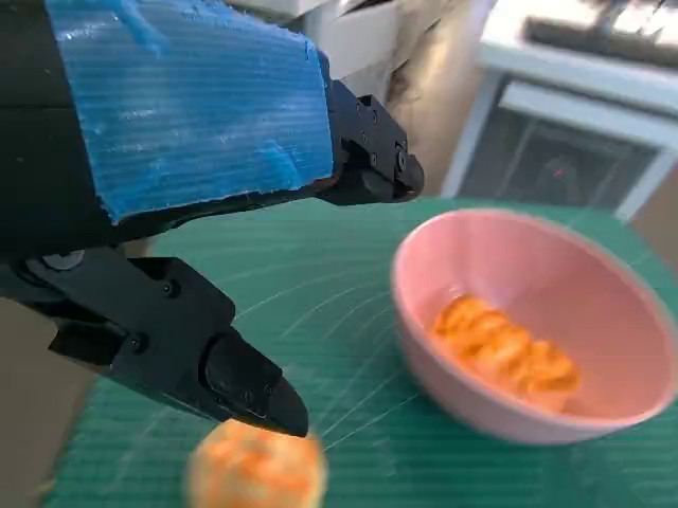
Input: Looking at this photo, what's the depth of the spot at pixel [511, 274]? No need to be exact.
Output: Around 37 cm.
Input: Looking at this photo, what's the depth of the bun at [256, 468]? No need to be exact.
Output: Around 23 cm.
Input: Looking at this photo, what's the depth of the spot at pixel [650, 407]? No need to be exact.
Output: Around 23 cm.
